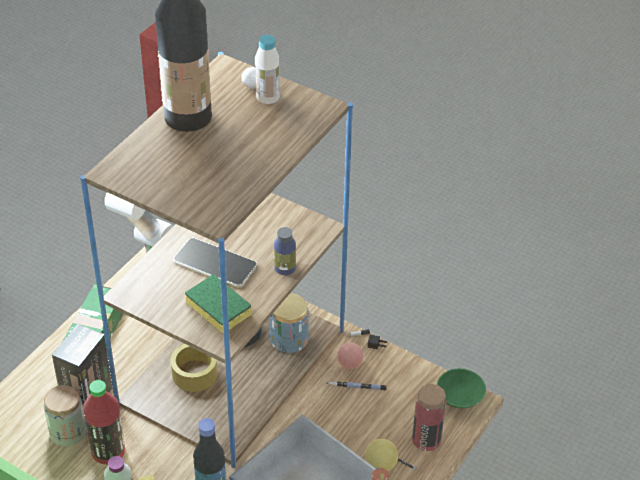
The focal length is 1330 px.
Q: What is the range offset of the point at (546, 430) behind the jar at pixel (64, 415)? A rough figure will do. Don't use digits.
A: four feet
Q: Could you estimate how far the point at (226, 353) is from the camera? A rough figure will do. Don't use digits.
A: eight feet
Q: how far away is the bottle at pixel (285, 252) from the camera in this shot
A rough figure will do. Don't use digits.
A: eight feet
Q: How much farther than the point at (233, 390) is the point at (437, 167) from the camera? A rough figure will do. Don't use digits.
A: six feet
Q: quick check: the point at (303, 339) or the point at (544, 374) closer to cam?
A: the point at (303, 339)
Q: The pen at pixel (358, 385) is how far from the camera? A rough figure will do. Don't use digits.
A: nine feet
